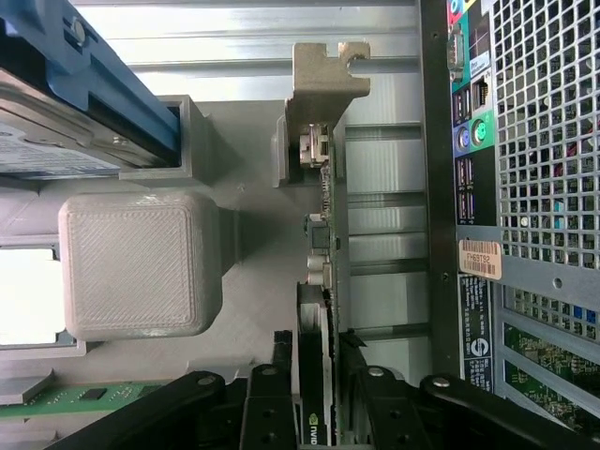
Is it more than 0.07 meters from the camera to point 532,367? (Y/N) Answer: Y.
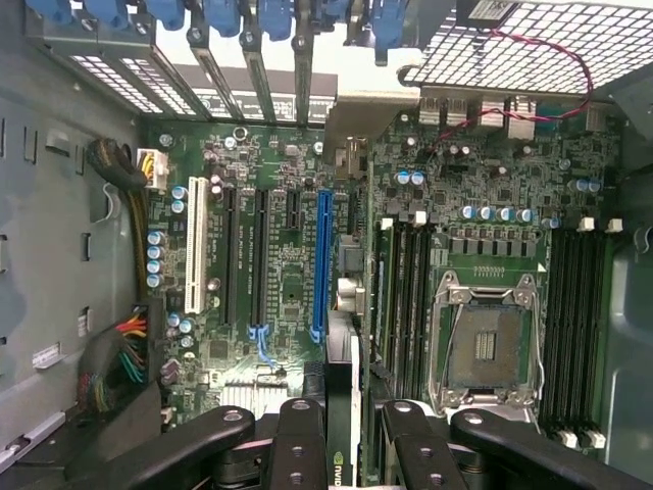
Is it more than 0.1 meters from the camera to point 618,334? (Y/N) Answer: Y.
